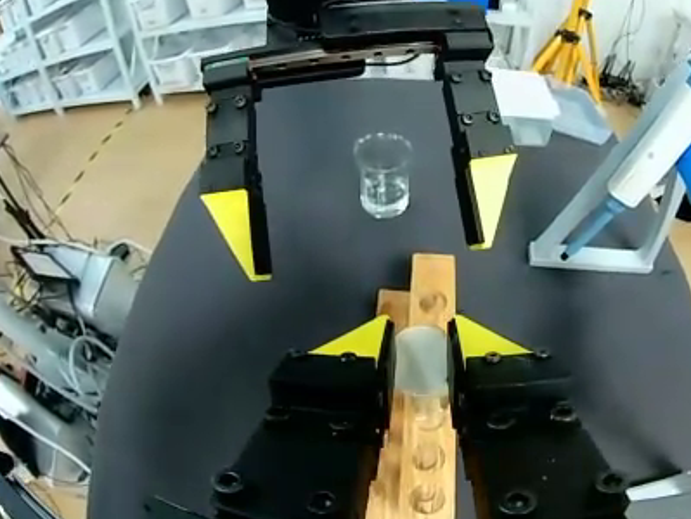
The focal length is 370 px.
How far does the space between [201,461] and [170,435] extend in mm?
43

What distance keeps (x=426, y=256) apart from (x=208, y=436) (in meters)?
0.275

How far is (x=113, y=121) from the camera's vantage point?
6.990 feet

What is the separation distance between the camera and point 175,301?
402 mm

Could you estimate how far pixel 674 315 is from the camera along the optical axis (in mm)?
295

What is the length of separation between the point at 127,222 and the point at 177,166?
15.78 inches

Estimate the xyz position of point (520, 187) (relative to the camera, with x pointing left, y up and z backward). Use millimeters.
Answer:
(-230, 91, -437)

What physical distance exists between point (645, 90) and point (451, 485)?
2761 mm

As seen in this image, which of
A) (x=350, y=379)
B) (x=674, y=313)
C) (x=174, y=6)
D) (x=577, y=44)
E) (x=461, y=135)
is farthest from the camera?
(x=174, y=6)

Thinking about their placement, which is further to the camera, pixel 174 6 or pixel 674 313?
pixel 174 6

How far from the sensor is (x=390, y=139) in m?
0.396

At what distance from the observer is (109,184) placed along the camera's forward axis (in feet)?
5.711

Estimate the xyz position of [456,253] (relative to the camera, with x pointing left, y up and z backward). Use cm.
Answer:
(-12.3, 0.5, -39.8)

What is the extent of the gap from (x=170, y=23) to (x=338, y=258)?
2.117 meters

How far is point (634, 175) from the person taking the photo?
0.187 meters

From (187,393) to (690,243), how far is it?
1867mm

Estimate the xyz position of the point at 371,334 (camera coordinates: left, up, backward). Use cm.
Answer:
(-0.7, -2.3, -11.0)

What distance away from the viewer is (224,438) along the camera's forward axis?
1.026 ft

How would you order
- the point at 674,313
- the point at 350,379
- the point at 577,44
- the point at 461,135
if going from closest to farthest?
1. the point at 350,379
2. the point at 461,135
3. the point at 674,313
4. the point at 577,44

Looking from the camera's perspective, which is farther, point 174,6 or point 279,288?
point 174,6

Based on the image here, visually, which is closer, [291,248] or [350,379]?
[350,379]

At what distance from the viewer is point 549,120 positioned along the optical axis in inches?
17.16

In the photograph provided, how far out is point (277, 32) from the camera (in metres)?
0.144
